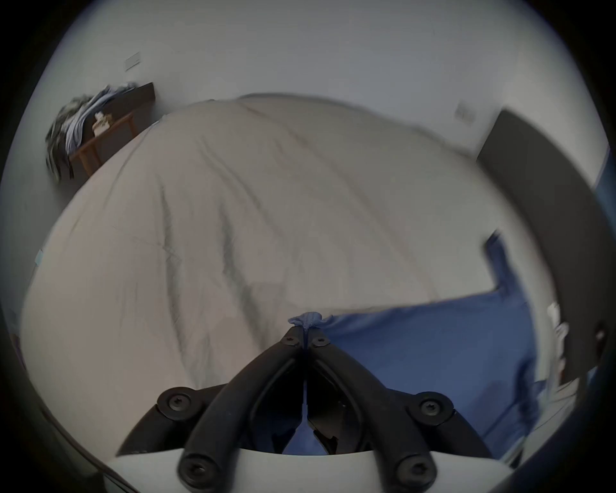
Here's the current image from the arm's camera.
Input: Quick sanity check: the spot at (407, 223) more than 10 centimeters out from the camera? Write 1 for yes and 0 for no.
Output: 1
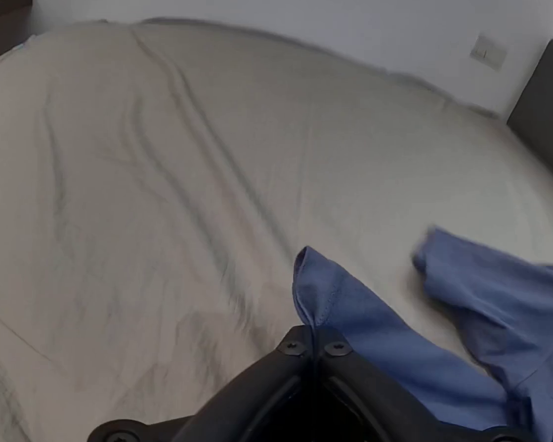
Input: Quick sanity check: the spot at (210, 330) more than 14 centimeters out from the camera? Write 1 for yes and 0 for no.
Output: 1
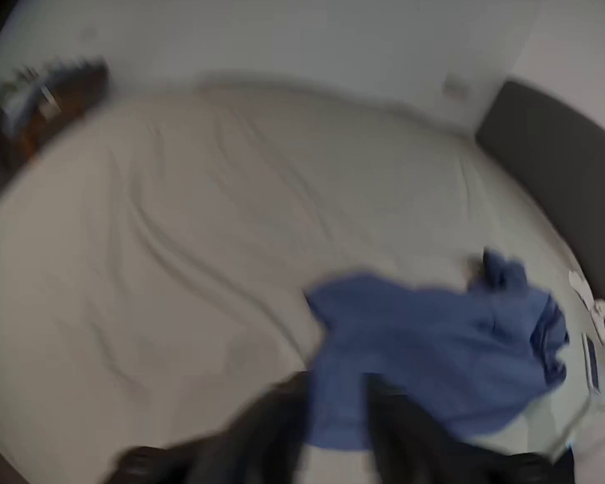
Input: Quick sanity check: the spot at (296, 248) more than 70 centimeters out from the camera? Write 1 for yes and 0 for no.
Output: 0
